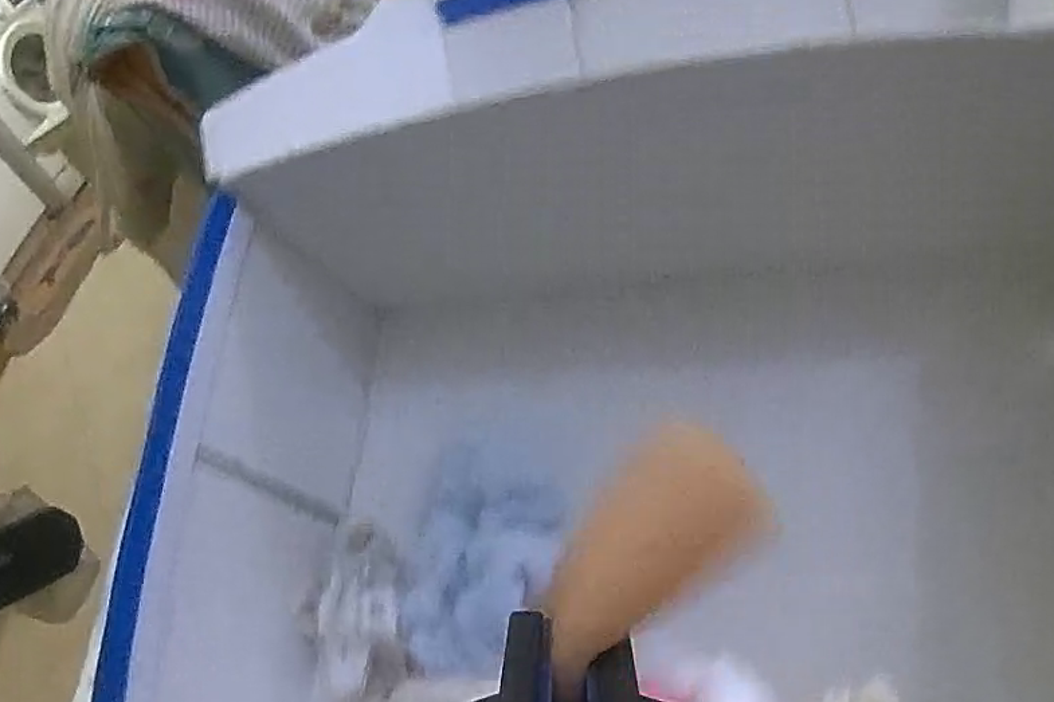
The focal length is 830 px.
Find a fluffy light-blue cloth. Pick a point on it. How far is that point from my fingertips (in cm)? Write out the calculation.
Where the fingertips would meet: at (574, 657), depth ≈ 12.9 cm
Fluffy light-blue cloth: at (494, 526), depth ≈ 30.5 cm
Forward = object depth - fingertip depth = 30.5 - 12.9 = 17.6 cm
Right of the fingertips ≈ -2.8 cm
Down from the fingertips ≈ 0.0 cm
Total distance = √(forward² + right² + down²) = √(17.6² + (-2.8)² + 0.0²) = 17.8 cm
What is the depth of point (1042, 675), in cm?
23.8
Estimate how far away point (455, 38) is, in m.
0.484
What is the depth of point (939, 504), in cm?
27.4
